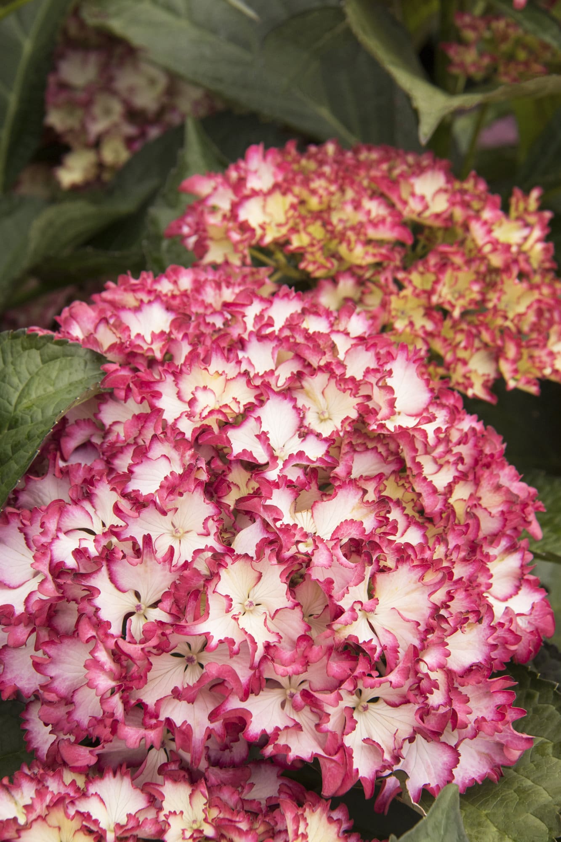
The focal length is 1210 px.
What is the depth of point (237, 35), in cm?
55.6
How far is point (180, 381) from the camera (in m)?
0.37
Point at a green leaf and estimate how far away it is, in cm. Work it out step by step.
Pixel: (177, 199)
Opposite edges: (153, 270), (202, 129)
Size in pixels = sqrt((202 - 153)^2 + (270 - 129)^2) = 149 px
Real size: about 6.2 cm
Depth = focal length * real size / size in pixels = 1210 * 6.2 / 149 = 50.3 cm
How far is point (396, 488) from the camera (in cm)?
37.2
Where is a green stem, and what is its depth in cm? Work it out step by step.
Pixel: (473, 143)
Opposite edges: (463, 177), (485, 103)
Size in pixels = sqrt((485 - 463)^2 + (177 - 103)^2) = 77 px
Real size: about 3.4 cm
Depth = focal length * real size / size in pixels = 1210 * 3.4 / 77 = 53.4 cm
